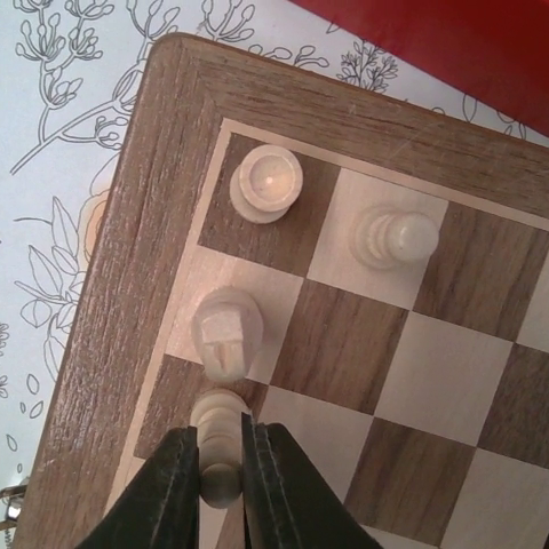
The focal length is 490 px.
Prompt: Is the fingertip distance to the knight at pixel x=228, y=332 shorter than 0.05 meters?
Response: Yes.

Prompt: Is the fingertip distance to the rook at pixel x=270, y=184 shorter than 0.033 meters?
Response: No.

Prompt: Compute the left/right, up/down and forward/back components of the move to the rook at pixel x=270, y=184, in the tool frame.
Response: Right by 0.008 meters; up by 0.046 meters; forward by 0.028 meters.

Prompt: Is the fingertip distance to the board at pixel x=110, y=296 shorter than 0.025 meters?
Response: No.

